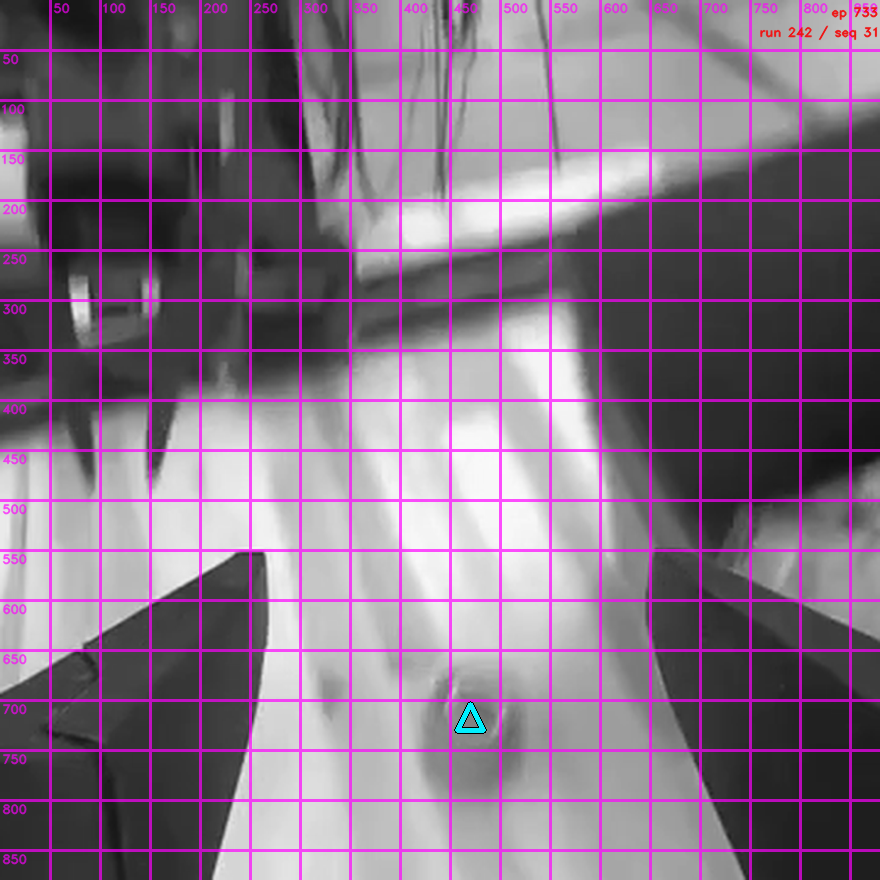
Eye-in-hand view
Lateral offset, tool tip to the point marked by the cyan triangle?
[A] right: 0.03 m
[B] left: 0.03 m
A
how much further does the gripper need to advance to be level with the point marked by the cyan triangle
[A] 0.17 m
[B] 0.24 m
B
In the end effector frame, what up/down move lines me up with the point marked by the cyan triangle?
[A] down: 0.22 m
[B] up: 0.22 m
A
